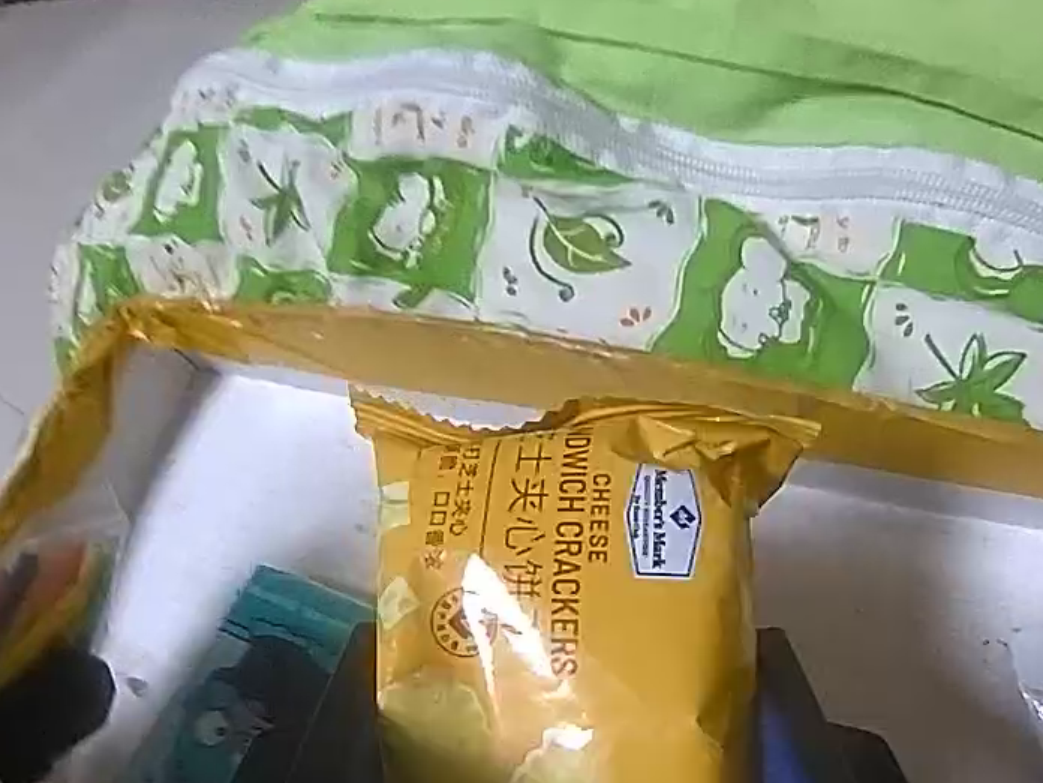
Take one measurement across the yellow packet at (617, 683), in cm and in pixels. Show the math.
True size ≈ 4.3 cm
Endpoints: (376, 677), (752, 687)
Size in the image = √((752 − 376)² + (687 − 677)²) = 376 px
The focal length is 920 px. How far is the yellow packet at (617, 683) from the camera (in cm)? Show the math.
Depth = focal length × true size ÷ size in the image = 920 × 4.3 ÷ 376 = 10.5 cm
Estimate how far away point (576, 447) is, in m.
0.108
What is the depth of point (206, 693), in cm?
17.2
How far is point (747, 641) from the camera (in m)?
0.101
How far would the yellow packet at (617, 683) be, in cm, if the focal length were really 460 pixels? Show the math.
Depth = focal length × true size ÷ size in the image = 460 × 4.3 ÷ 376 = 5.3 cm
